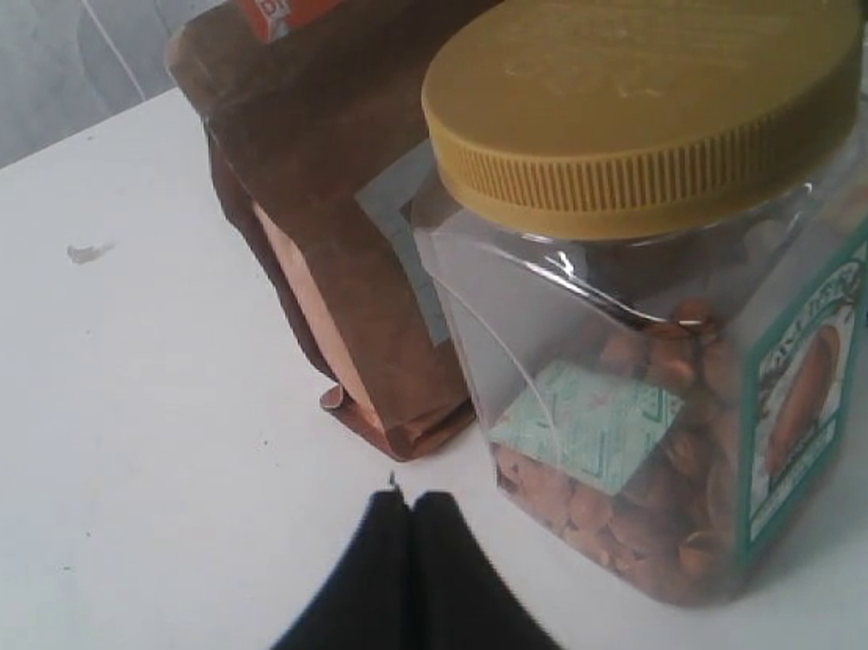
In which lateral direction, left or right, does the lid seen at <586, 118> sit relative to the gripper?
right
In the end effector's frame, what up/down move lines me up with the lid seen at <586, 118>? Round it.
up 6 centimeters
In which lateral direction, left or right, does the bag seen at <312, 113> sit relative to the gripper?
left
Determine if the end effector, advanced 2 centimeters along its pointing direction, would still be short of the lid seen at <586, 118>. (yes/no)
yes
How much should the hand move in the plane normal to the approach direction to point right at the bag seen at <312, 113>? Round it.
left 3 centimeters / up 5 centimeters
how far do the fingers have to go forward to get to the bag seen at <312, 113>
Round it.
roughly 14 centimeters
